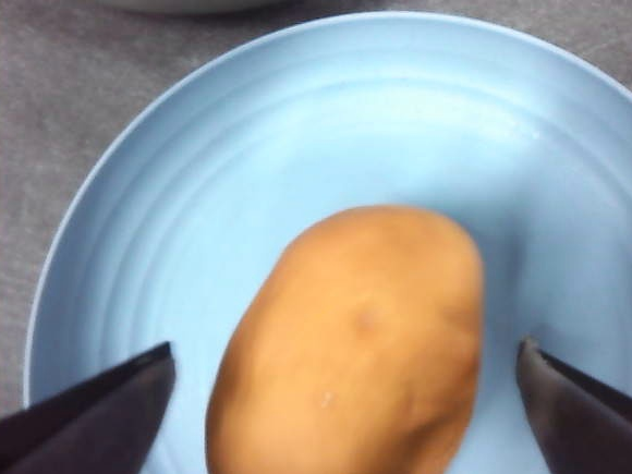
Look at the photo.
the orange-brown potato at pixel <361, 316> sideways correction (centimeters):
0.3 to the right
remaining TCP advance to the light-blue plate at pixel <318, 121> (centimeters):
5.4
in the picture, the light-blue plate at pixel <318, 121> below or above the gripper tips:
above
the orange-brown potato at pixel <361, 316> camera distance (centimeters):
10.0
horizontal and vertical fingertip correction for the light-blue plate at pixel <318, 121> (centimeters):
0.9 to the left, then 5.6 up
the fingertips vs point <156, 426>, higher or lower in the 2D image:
higher
